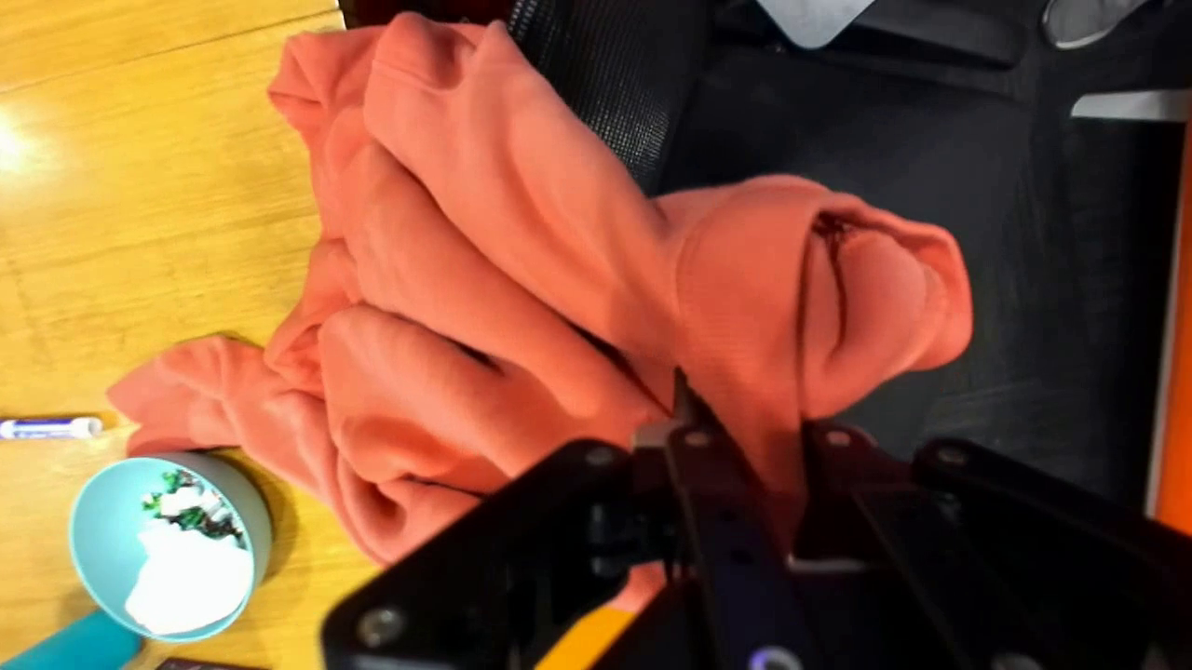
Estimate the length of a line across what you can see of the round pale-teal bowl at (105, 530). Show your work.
True span ≈ 18.2 cm
Edge pixels: (71, 559), (272, 538)
Apparent span = sqrt((272 - 71)^2 + (559 - 538)^2) = 202 px
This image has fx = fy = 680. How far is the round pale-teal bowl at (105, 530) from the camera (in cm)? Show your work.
Distance from the camera = focal length * true span / apparent span = 680 * 18.2 / 202 = 61.3 cm
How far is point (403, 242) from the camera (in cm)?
19.1
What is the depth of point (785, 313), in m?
0.14
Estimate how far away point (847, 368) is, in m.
0.14
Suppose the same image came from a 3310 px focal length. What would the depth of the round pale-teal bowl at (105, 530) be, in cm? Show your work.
Distance from the camera = focal length * true span / apparent span = 3310 * 18.2 / 202 = 298.2 cm
